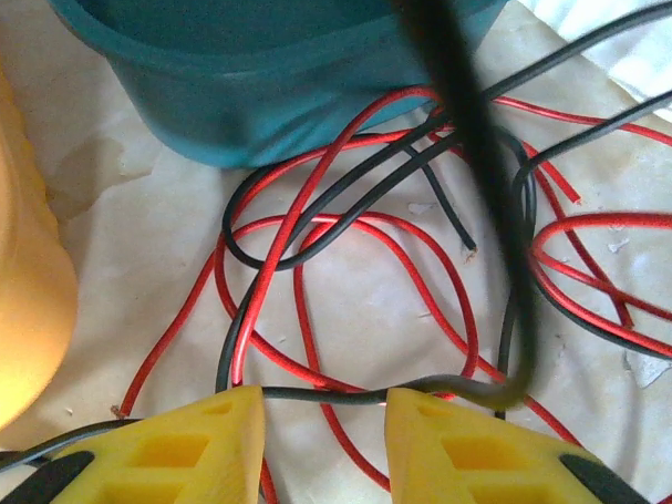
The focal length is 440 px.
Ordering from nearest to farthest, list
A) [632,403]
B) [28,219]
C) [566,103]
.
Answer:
[28,219] → [632,403] → [566,103]

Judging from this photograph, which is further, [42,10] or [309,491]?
[42,10]

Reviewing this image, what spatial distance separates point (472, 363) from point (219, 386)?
0.08 meters

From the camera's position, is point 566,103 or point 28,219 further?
point 566,103

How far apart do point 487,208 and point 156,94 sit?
0.410 ft

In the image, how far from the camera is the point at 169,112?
128mm

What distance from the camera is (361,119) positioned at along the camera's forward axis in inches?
6.03

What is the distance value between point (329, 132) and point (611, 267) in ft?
0.39

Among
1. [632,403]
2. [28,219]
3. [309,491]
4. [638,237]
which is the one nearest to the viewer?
[28,219]

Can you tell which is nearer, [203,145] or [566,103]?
[203,145]

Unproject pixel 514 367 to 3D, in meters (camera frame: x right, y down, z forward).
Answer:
(0.060, 0.039, 0.149)

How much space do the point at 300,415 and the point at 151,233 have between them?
0.270 ft

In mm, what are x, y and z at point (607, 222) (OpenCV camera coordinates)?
(108, -12, 175)

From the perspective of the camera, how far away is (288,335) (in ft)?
0.48

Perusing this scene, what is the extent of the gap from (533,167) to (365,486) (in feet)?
0.44

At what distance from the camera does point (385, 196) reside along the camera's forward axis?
6.73 inches

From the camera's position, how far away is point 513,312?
6.22 inches

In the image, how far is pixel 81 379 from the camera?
133mm

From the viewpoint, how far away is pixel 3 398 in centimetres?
10.3

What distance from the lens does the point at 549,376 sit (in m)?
0.15

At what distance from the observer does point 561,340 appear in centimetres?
15.7

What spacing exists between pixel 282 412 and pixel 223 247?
5.9cm

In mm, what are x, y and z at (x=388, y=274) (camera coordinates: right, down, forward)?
(19, 8, 159)
